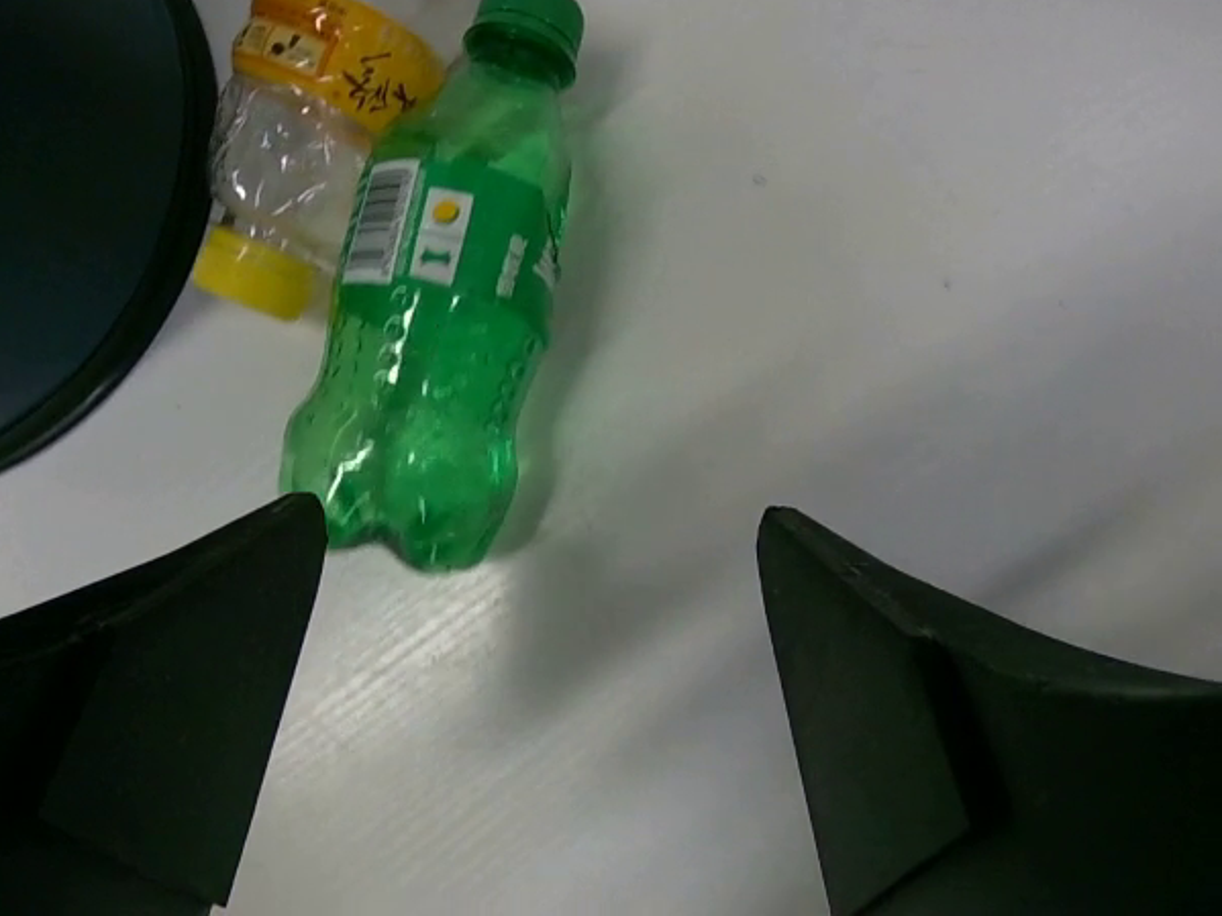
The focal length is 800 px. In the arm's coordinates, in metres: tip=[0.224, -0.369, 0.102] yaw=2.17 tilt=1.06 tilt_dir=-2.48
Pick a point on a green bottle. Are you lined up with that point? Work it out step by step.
Green bottle: pixel (398, 437)
Going straight down, the gripper lands at: (581, 541)
Gap right in the image ≈ -0.040 m
Gap up in the image ≈ 0.023 m
Image right, in the arm's axes = (cos(yaw), sin(yaw)) = (cos(2.17), sin(2.17)) = (-0.564, 0.826)
Image up, in the arm's axes = (-sin(yaw), cos(yaw)) = (-0.826, -0.564)
Move = gap right × image right + gap up × image up = -0.040 × (-0.564, 0.826) + 0.023 × (-0.826, -0.564) = (0.004, -0.046) m
Goal = tip + move = (0.224, -0.369) + (0.004, -0.046) = (0.228, -0.415) m
Length of the move = √(0.004² + (-0.046)²) = 0.046 m
Lined up (within 0.02 m)? 0.046 ≥ 0.02, so no
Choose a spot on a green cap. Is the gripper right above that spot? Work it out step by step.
Green cap: pixel (521, 3)
Going straight down, the gripper lands at: (581, 541)
Gap right in the image ≈ -0.013 m
Gap up in the image ≈ 0.141 m
Image right, in the arm's axes = (cos(yaw), sin(yaw)) = (cos(2.17), sin(2.17)) = (-0.564, 0.826)
Image up, in the arm's axes = (-sin(yaw), cos(yaw)) = (-0.826, -0.564)
Move = gap right × image right + gap up × image up = -0.013 × (-0.564, 0.826) + 0.141 × (-0.826, -0.564) = (-0.109, -0.090) m
Goal = tip + move = (0.224, -0.369) + (-0.109, -0.090) = (0.115, -0.459) m
Length of the move = √((-0.109)² + (-0.090)²) = 0.141 m
Lined up (within 0.02 m)? 0.141 ≥ 0.02, so no
